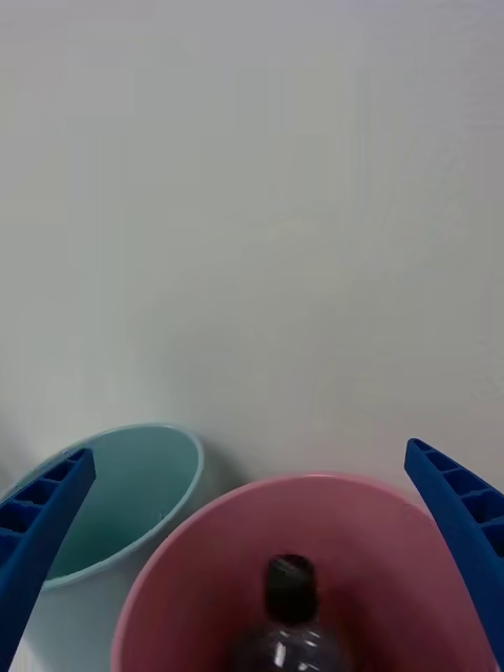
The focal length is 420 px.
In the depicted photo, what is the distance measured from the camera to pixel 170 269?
0.294 m

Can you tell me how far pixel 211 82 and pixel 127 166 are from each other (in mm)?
92

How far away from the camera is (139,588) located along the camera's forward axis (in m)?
0.209

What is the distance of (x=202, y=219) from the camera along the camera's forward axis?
25.7 centimetres

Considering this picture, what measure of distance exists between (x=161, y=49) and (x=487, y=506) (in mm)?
262

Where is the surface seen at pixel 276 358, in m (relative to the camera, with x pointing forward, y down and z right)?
(0.265, 0.012, 0.019)

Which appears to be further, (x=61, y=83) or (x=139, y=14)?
(x=61, y=83)

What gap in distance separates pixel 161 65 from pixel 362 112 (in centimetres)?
12.6

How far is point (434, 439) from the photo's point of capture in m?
0.219

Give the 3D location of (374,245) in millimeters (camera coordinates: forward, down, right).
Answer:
(197, -45, 60)

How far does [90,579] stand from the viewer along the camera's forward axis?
8.93 inches

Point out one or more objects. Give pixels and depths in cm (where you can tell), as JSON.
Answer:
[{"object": "pink bin", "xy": [211, 525], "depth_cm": 25.1}, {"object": "PET bottle", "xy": [291, 621]}]

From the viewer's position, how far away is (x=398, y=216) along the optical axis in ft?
0.606

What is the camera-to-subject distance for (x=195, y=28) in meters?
0.208

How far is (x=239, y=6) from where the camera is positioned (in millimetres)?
191

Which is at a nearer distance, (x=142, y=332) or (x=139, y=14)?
(x=139, y=14)

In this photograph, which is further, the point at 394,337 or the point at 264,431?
the point at 264,431

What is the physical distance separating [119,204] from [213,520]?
22.7 cm
